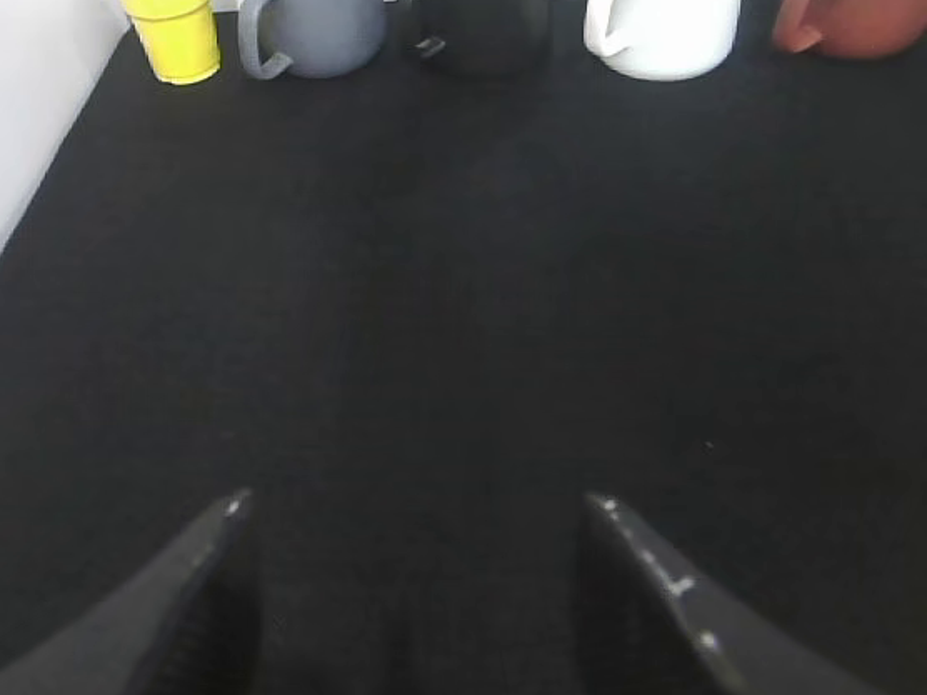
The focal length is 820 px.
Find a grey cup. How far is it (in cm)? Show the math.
Location: (314, 12)
Edges: (239, 20), (385, 20)
Size in the image = 385 - 239 = 146 px
True size ~ 10.2 cm
Depth = focal length * true size / size in the image = 820 * 10.2 / 146 = 57.3 cm
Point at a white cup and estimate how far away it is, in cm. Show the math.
Location: (662, 19)
Edges: (586, 21), (736, 21)
Size in the image = 736 - 586 = 150 px
True size ~ 9.0 cm
Depth = focal length * true size / size in the image = 820 * 9.0 / 150 = 49.2 cm
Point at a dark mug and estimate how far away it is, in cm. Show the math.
Location: (472, 15)
Edges: (400, 18), (549, 18)
Size in the image = 549 - 400 = 149 px
True size ~ 9.6 cm
Depth = focal length * true size / size in the image = 820 * 9.6 / 149 = 52.8 cm
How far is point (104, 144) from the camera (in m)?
0.526
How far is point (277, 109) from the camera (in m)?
0.536
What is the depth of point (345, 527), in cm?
31.5
